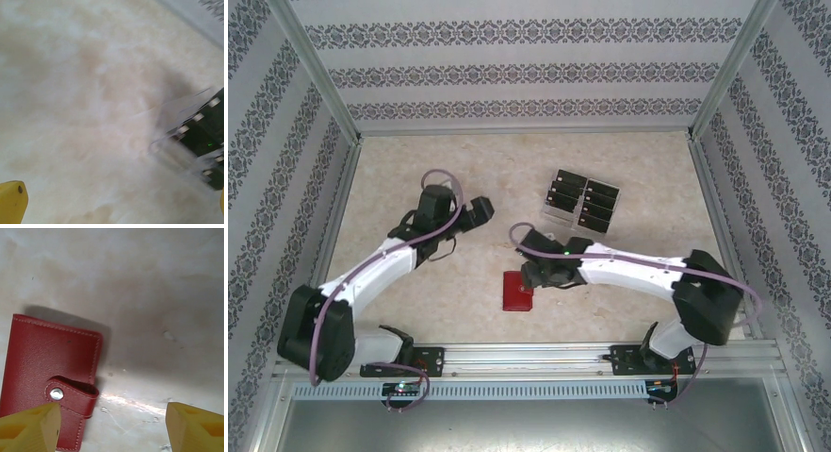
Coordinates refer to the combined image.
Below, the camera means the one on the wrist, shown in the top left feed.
tcp to the credit cards at pixel x=220, y=131 along the approach axis, how far
[1] 35 cm [2] 20 cm [3] 61 cm
2
Horizontal alignment with the credit cards at pixel x=220, y=131 requires moving which way, left or right?
[1] left [2] right
2
